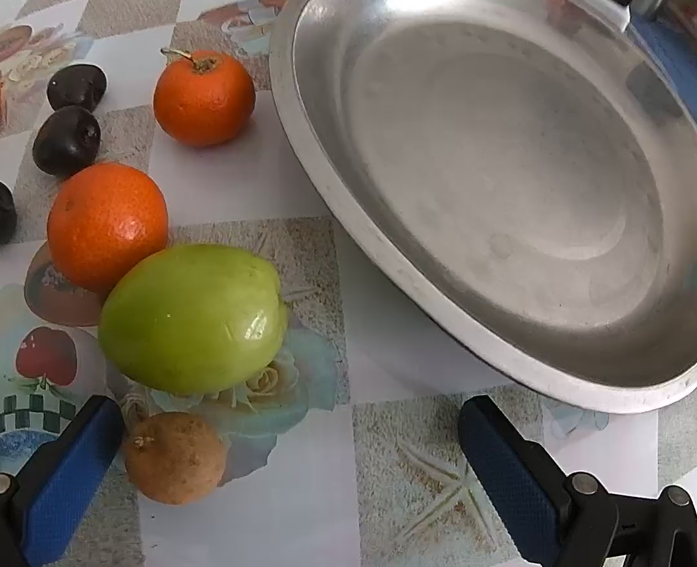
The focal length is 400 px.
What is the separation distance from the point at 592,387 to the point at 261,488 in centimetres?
9.8

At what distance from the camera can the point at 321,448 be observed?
0.109 metres

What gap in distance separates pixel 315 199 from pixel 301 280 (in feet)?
0.098

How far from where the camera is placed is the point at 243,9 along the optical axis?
0.548 feet

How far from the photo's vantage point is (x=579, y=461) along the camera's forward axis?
117 mm

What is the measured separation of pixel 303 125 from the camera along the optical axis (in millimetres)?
105

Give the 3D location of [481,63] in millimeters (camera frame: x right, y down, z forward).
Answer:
(71, -110, 172)

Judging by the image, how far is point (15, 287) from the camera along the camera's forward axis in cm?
10.9

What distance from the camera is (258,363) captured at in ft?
0.306

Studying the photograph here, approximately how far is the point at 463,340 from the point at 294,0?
5.38 inches

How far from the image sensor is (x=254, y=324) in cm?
8.9

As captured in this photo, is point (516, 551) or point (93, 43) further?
point (93, 43)

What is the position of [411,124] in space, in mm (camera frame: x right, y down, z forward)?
(27, -64, 151)

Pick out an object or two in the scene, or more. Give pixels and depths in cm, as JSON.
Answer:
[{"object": "big green fruit", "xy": [193, 318], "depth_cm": 8.4}, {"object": "small brown fruit", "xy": [173, 458], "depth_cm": 8.3}, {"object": "orange", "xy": [107, 227], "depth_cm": 9.0}, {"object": "metal plate", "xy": [515, 177], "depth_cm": 15.1}]

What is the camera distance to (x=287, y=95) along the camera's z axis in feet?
0.355

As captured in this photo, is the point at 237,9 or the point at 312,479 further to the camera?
the point at 237,9

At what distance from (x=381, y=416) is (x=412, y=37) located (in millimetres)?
172

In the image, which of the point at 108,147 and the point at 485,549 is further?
the point at 108,147
